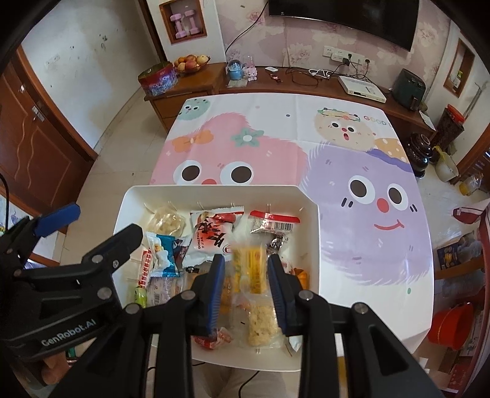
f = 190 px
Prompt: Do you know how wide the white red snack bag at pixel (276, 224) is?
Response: 3.2 cm

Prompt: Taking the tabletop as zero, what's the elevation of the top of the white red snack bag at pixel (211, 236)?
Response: 6.6 cm

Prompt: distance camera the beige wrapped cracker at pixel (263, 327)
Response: 22.8 cm

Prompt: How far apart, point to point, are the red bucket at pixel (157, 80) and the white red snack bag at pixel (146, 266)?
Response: 108.8 cm

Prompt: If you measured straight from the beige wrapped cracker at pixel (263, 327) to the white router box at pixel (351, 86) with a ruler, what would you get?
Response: 141.0 cm

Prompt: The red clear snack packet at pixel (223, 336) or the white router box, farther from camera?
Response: The white router box

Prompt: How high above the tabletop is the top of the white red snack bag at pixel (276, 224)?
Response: 1.8 cm

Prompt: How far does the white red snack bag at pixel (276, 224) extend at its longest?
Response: 7.3 cm

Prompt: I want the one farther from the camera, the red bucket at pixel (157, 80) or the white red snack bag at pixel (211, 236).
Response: The red bucket

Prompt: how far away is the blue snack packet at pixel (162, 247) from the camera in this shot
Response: 26.1 cm

